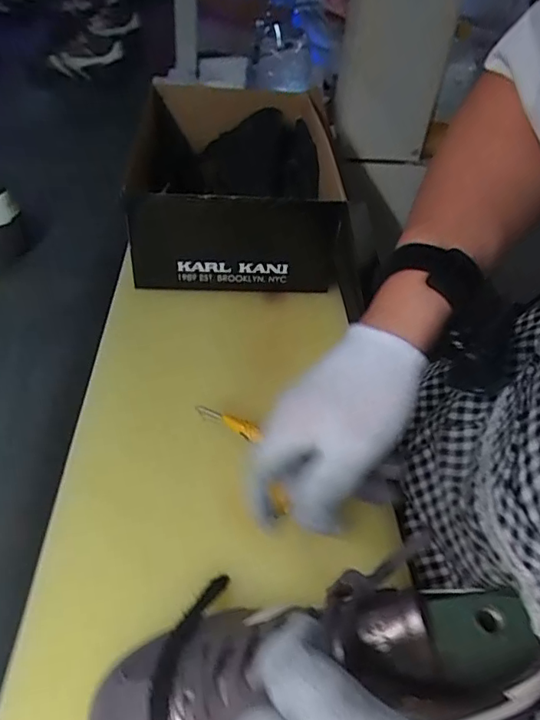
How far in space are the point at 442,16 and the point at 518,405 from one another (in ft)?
2.944

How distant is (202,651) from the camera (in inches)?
11.50

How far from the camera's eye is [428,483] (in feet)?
1.268

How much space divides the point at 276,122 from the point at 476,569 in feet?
2.133

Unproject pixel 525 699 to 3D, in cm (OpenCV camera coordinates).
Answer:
(13.5, 17.9, 27.6)

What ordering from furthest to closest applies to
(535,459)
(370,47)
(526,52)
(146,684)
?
(370,47), (526,52), (146,684), (535,459)

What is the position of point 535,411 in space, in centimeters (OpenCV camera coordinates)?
(13.8, 2.7, 27.2)

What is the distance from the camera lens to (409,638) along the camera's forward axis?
10.01 inches

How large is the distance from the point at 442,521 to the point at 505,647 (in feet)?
0.343

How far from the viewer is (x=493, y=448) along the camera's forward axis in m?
0.300

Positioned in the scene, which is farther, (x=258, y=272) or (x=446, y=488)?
(x=258, y=272)

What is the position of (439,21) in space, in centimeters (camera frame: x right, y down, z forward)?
(30.0, -60.0, 92.3)

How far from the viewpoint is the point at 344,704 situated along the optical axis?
0.172 meters

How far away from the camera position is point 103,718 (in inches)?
10.77

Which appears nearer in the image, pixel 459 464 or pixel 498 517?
pixel 498 517

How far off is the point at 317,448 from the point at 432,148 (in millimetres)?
938

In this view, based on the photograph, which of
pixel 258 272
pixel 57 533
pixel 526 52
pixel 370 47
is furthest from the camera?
pixel 370 47

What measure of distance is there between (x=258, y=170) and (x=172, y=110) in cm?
21.0

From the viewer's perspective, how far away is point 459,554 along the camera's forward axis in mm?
342

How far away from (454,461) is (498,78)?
0.874ft

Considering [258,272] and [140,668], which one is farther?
[258,272]

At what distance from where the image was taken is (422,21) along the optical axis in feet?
2.971

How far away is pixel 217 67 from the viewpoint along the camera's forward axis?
108.1 cm
